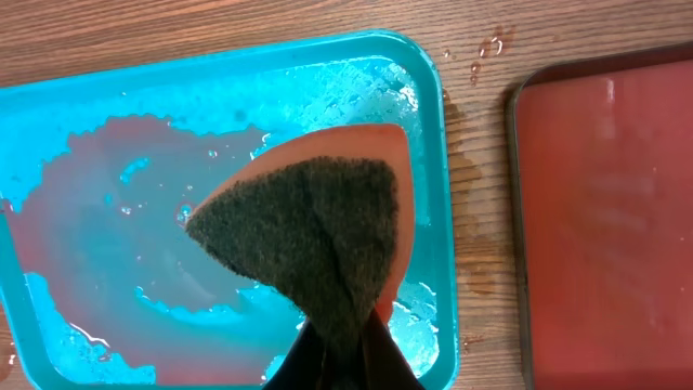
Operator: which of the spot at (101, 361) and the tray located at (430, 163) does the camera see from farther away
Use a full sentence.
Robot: From the camera's viewpoint, the farther of the spot at (101, 361) and the tray located at (430, 163) is the spot at (101, 361).
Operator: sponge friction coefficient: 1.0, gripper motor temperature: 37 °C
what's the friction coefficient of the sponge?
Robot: the sponge's friction coefficient is 1.0.
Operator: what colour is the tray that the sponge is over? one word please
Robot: blue
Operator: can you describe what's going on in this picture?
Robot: a dark gripper at the bottom edge is pinching a two-tone sponge, dark green and orange-red, over a blue tray with a reddish patch in it. a reddish tray or container with a dark rim sits to the right. they're on a wood-grain surface with some wet spots on it.
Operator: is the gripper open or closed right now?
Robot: it's closed on the sponge.
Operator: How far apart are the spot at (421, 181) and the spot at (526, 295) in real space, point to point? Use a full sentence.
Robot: A string stretched from the spot at (421, 181) to the spot at (526, 295) would measure 11.9 centimeters.
